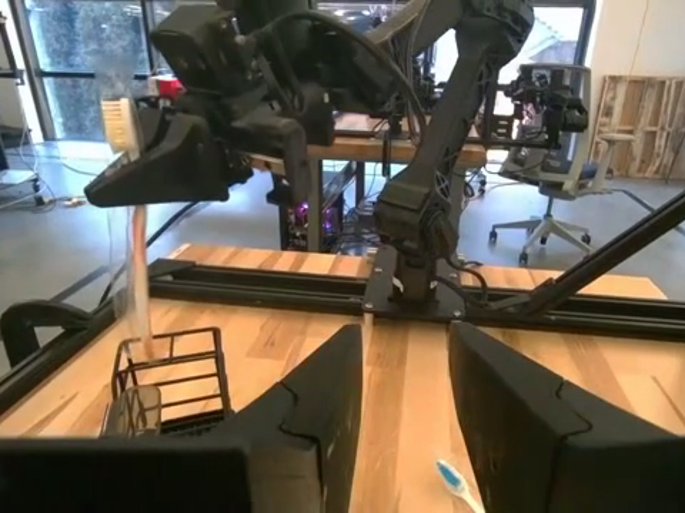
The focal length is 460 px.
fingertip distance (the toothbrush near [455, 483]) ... 0.287 metres
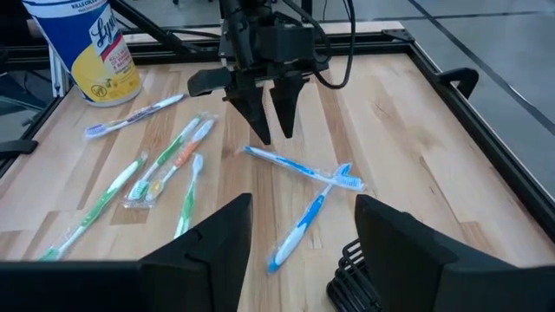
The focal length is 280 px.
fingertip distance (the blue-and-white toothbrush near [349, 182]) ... 0.282 metres
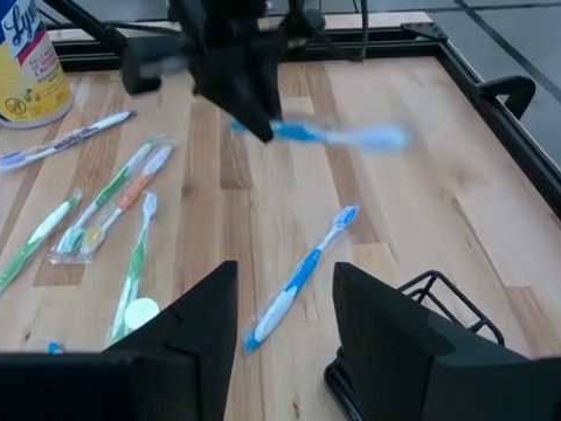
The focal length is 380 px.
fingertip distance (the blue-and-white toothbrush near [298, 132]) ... 0.226 metres
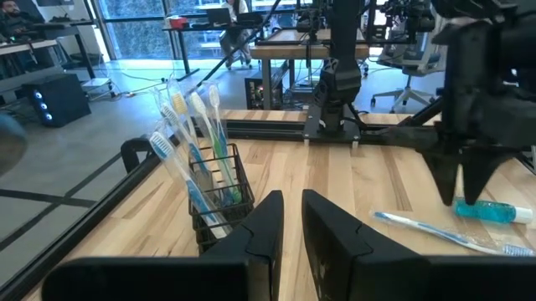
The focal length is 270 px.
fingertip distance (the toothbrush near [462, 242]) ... 0.367 metres
